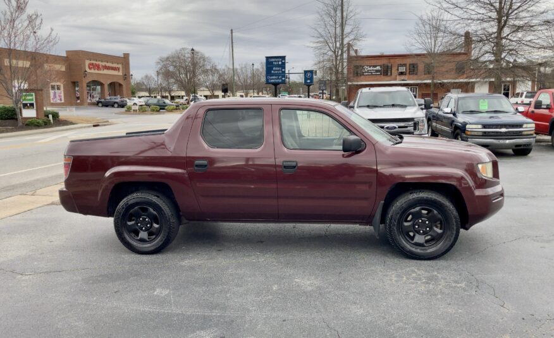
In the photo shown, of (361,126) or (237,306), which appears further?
(361,126)

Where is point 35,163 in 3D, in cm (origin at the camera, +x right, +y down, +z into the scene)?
(-696, -16, 1266)

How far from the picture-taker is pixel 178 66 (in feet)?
217

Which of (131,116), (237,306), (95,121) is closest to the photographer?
(237,306)

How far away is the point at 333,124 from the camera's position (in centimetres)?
483

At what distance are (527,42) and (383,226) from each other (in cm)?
1712

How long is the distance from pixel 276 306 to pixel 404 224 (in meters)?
1.73

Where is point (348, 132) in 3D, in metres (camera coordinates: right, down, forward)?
(0.77, -0.39, 4.74)

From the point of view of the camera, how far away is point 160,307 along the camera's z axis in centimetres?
375

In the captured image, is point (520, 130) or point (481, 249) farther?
point (520, 130)

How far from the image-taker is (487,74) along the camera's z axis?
20422 millimetres

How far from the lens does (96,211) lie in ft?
16.5

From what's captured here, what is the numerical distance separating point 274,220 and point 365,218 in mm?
993

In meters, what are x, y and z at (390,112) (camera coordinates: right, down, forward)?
(3.07, -1.54, 11.88)

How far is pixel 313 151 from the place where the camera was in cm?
467

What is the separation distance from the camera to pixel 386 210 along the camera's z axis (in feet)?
15.8

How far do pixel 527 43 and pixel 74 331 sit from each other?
21024 mm

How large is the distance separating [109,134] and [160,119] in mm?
13378

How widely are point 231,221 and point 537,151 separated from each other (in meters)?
12.2

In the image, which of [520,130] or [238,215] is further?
[520,130]

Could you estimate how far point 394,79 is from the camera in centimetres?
6122

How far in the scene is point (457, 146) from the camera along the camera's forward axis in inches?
193

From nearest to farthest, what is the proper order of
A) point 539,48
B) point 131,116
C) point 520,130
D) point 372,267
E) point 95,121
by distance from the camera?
point 372,267
point 520,130
point 539,48
point 95,121
point 131,116
